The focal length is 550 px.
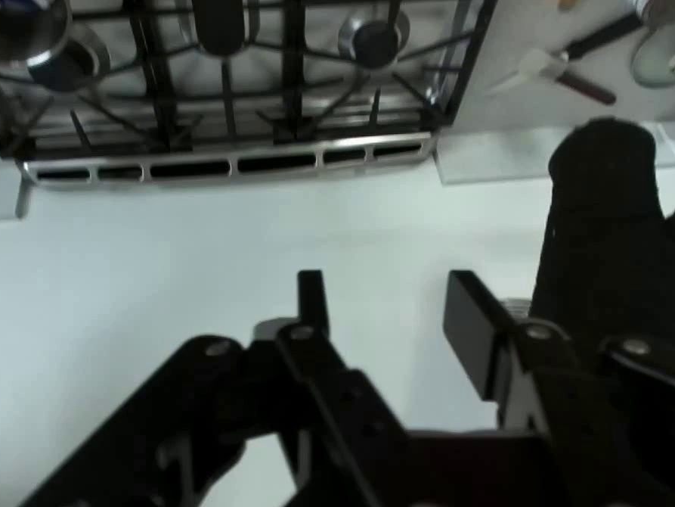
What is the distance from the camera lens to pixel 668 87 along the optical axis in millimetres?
1067

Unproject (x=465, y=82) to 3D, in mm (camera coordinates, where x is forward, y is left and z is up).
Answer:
(923, -205, 278)

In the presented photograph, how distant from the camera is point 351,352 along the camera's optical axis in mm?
880

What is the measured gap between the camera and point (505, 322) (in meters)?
0.141

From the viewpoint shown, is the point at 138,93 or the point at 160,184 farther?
the point at 160,184

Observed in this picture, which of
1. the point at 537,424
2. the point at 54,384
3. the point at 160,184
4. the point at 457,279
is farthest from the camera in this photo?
the point at 160,184

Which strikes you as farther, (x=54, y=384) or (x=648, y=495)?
(x=54, y=384)

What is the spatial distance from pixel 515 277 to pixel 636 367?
0.887 m

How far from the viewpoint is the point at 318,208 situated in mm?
1002

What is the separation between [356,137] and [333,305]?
0.973 ft

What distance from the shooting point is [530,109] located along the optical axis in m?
1.061

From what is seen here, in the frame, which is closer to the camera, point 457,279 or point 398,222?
point 457,279

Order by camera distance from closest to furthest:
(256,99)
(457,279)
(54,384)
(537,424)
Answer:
1. (537,424)
2. (457,279)
3. (54,384)
4. (256,99)

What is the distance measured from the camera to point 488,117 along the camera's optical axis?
41.79 inches

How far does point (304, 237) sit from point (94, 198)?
38.6 centimetres

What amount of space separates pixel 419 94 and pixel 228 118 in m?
0.321

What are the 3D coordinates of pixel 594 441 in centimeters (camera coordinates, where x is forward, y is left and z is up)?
(9.2, -4.0, -2.9)

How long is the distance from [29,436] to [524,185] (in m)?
0.932

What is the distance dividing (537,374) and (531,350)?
1.7 cm

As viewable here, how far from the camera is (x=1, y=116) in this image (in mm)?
830

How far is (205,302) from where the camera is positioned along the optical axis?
89.4 centimetres

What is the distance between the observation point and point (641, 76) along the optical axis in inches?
40.37

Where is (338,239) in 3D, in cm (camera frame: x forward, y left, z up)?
(97.6, 0.0, 2.4)
